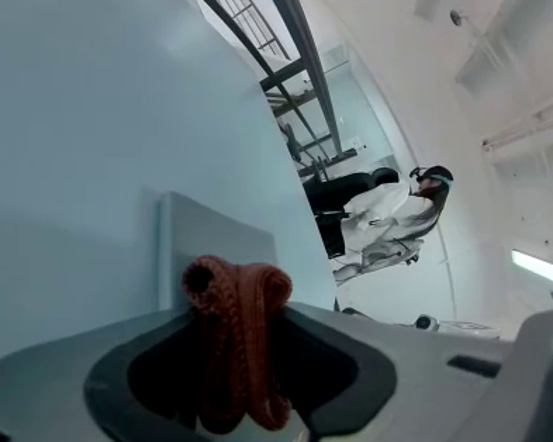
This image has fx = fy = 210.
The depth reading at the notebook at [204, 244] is 0.144 meters.
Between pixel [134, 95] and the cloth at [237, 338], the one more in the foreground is the cloth at [237, 338].
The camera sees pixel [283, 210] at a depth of 0.399 meters.
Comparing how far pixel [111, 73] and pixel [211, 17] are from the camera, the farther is pixel [211, 17].
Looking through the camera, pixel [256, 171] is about 0.340 meters away.
